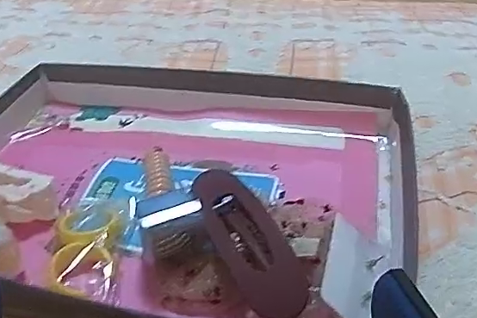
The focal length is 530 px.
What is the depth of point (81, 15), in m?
0.659
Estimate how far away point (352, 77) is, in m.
0.450
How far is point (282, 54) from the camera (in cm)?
49.6
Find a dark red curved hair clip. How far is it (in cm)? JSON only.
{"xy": [270, 278], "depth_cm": 24.2}
